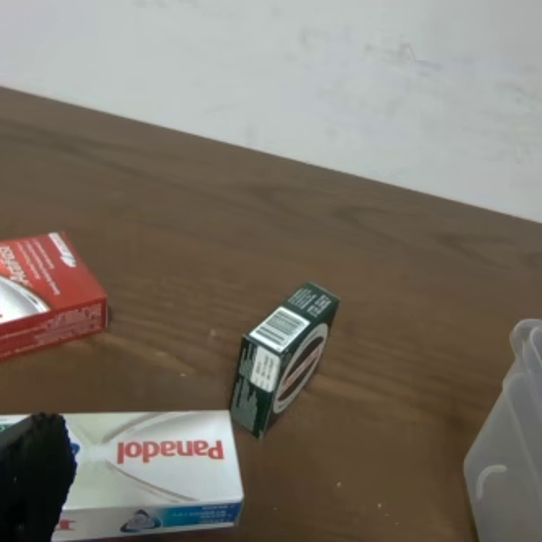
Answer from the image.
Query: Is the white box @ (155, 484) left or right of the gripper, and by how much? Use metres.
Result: The left/right gap between the gripper fingers and the white box @ (155, 484) measures 0.07 metres to the left.
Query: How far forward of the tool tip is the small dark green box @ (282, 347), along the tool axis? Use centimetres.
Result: Measured along the approach axis, the fingertips are short of the small dark green box @ (282, 347) by 14 centimetres.
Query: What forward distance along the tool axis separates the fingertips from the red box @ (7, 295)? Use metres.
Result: Looking down the gripper's axis, the fingertips are behind the red box @ (7, 295) by 0.18 metres.
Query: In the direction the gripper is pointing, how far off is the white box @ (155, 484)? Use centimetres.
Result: The gripper's remaining advance to be level with the white box @ (155, 484) is 9 centimetres.
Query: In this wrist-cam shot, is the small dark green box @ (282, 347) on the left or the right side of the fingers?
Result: To grasp the small dark green box @ (282, 347), the jaws have to slide left.
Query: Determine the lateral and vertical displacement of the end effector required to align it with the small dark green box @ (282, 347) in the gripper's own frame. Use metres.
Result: The alignment correction needed for the small dark green box @ (282, 347) in the end effector's frame is 0.01 metres to the left and 0.08 metres down.
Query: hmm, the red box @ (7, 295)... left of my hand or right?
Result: Compared with the jaws, the red box @ (7, 295) is off to the left.
